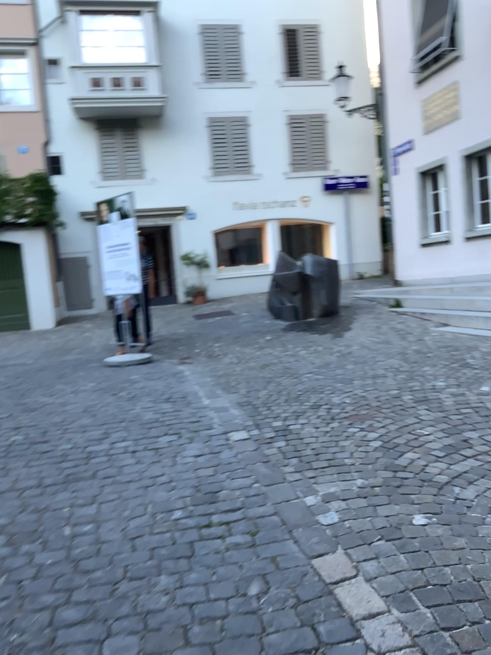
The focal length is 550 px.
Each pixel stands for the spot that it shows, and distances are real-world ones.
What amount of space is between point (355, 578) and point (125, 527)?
1.20 m

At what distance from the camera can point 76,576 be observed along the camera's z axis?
234 cm

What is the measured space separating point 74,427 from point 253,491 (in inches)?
80.7

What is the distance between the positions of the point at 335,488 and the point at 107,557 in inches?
47.2

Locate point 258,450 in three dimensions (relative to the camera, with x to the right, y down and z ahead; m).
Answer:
(0.09, 0.86, 3.64)

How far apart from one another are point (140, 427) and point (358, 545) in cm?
241

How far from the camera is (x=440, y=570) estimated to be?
2.12m

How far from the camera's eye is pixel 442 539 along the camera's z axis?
7.60 feet

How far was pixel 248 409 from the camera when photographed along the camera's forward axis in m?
4.60

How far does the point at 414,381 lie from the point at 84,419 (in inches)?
112

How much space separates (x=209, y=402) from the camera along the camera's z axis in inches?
195

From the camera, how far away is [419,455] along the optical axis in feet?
10.5

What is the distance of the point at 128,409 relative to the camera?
4906 mm

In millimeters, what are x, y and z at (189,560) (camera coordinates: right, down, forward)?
(-240, 1043, 2387)

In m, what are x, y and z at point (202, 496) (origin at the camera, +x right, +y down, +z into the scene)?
(-0.23, 0.97, 3.02)

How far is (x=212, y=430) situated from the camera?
13.7 feet

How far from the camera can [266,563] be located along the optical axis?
2.31 metres
